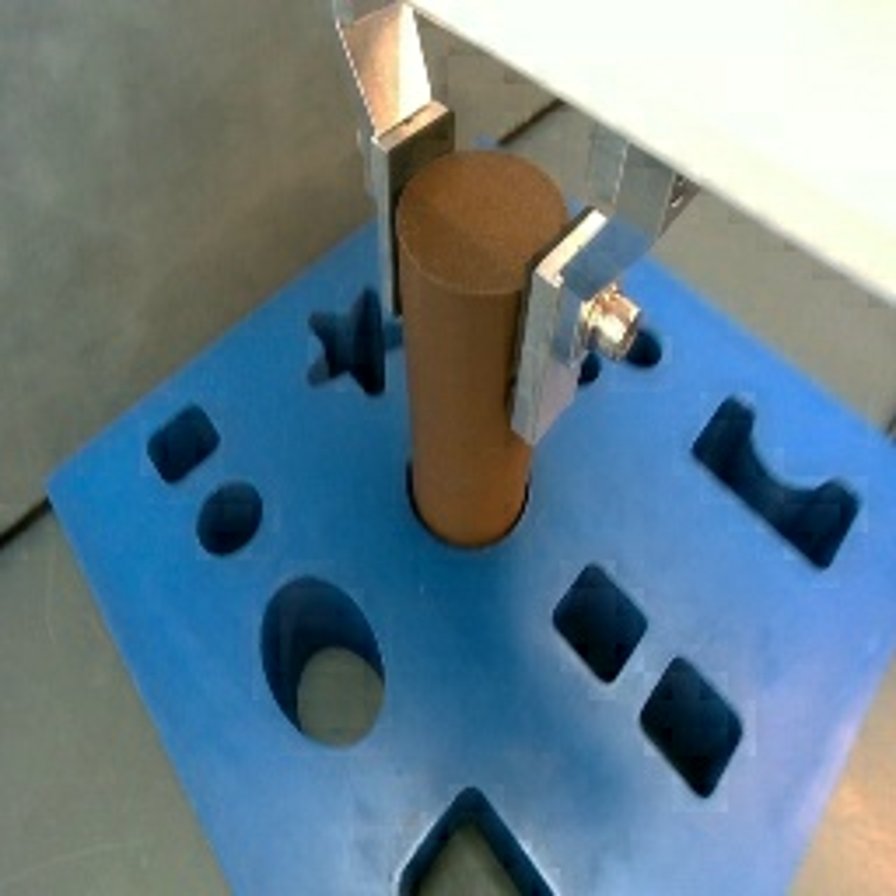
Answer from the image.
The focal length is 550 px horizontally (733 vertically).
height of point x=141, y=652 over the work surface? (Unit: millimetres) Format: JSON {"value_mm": 52}
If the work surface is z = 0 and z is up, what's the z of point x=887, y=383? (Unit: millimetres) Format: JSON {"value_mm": 0}
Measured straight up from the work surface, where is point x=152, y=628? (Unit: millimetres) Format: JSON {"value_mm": 52}
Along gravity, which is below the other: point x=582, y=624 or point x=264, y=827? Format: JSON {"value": "point x=582, y=624"}
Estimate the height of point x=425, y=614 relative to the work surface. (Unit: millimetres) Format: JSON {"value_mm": 51}
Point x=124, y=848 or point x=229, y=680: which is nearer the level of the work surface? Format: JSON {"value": "point x=124, y=848"}
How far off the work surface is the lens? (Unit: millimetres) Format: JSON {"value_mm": 214}
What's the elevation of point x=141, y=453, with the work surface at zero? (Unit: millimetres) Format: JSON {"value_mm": 53}
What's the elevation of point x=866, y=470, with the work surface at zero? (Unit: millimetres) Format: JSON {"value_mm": 50}
